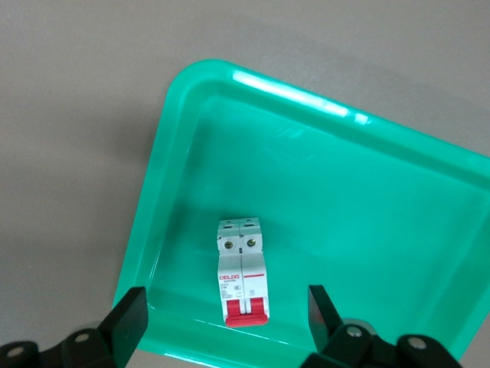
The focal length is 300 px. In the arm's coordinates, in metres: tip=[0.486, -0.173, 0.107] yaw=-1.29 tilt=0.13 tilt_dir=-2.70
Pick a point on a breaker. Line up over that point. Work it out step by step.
Breaker: at (242, 274)
Going straight down, the gripper lands at: (230, 238)
Error right in the image: about 0.009 m
Error up in the image: about -0.017 m
Image right, in the arm's axes = (cos(yaw), sin(yaw)) = (cos(-1.29), sin(-1.29)) = (0.277, -0.961)
Image up, in the arm's axes = (-sin(yaw), cos(yaw)) = (0.961, 0.277)
Move = error right * image right + error up * image up = 0.009 * (0.277, -0.961) + (-0.017) * (0.961, 0.277) = (-0.014, -0.013) m
New position = tip + move = (0.486, -0.173) + (-0.014, -0.013) = (0.472, -0.186) m
Length of the move = sqrt((-0.014)^2 + (-0.013)^2) = 0.019 m
Lined up before the move (within 0.02 m)? 0.019 < 0.02, so yes
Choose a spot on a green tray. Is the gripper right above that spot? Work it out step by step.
Green tray: at (371, 207)
Going straight down, the gripper lands at: (230, 238)
Error right in the image: about 0.129 m
Error up in the image: about 0.011 m
Image right, in the arm's axes = (cos(yaw), sin(yaw)) = (cos(-1.29), sin(-1.29)) = (0.277, -0.961)
Image up, in the arm's axes = (-sin(yaw), cos(yaw)) = (0.961, 0.277)
Move = error right * image right + error up * image up = 0.129 * (0.277, -0.961) + 0.011 * (0.961, 0.277) = (0.046, -0.121) m
New position = tip + move = (0.486, -0.173) + (0.046, -0.121) = (0.532, -0.294) m
Length of the move = sqrt(0.046^2 + (-0.121)^2) = 0.129 m
Lined up (within 0.02 m)? 0.129 >= 0.02, so no
